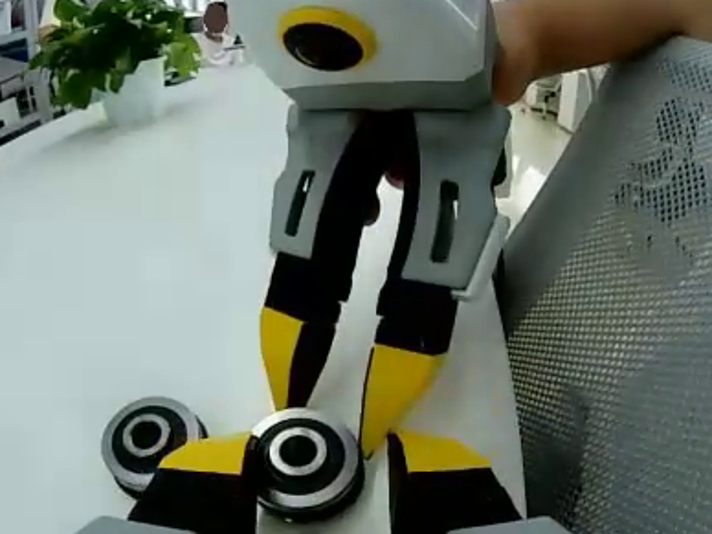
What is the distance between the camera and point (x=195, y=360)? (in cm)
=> Estimated at 18 centimeters.
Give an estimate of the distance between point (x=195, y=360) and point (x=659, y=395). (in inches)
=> About 8 inches apart.
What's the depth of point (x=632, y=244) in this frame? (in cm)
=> Maybe 15 centimeters.
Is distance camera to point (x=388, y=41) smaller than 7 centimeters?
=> nope
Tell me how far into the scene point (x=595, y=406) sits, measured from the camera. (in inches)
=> It's about 5 inches away.
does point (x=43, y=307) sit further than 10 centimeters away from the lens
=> yep
